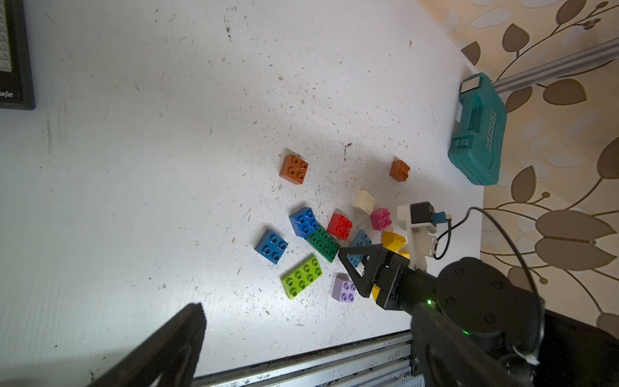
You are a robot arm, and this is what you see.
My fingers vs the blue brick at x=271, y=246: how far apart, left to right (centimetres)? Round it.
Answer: From here, 5cm left.
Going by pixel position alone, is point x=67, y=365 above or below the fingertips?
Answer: In the picture, point x=67, y=365 is below the fingertips.
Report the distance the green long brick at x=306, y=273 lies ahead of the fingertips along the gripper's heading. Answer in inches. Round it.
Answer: It's 7in.
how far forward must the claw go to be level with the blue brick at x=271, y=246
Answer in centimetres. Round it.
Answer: Roughly 17cm ahead of the tips.
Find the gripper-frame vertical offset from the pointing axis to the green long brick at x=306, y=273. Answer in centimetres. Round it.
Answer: Shift 16cm down.
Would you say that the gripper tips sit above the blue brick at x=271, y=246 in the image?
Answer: No.
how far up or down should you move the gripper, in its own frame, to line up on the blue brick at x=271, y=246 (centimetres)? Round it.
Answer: Go 10cm down.
